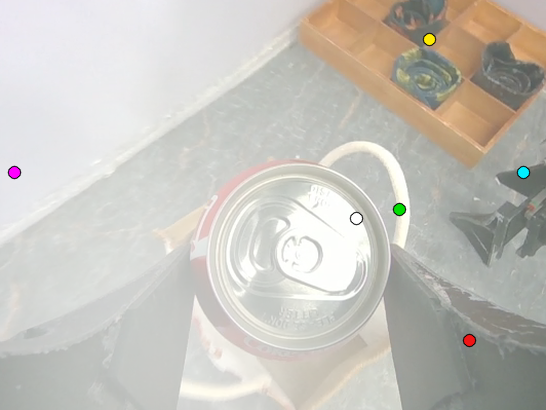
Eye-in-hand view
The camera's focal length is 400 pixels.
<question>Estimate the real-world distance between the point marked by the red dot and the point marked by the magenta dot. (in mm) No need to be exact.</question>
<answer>It's about 533 millimetres.</answer>
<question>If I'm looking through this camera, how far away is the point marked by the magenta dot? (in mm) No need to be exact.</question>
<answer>Somewhere near 479 millimetres.</answer>
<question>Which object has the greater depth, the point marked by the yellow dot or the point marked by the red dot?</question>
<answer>Looks like the point marked by the yellow dot.</answer>
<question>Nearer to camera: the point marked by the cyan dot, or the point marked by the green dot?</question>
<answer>That would be the point marked by the green dot.</answer>
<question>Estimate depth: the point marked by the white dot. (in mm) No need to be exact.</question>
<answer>Somewhere near 119 millimetres.</answer>
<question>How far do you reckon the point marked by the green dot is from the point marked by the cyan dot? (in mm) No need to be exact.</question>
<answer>roughly 271 millimetres</answer>
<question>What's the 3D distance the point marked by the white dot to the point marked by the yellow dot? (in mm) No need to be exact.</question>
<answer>About 588 millimetres.</answer>
